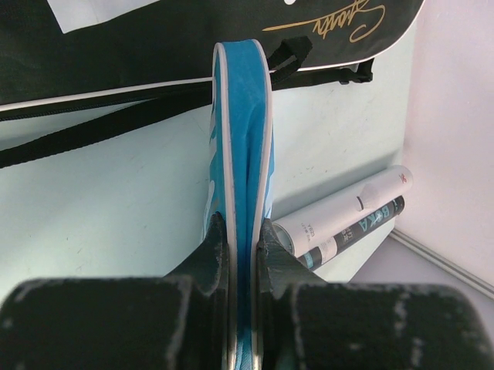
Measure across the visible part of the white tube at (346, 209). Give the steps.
Real size ≈ 6.0 cm
Endpoints: (338, 192), (353, 222)
Apparent size = √((353 − 338)² + (222 − 192)²) = 34 px
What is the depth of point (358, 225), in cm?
58.3
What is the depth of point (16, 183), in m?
0.219
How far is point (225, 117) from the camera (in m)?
0.124
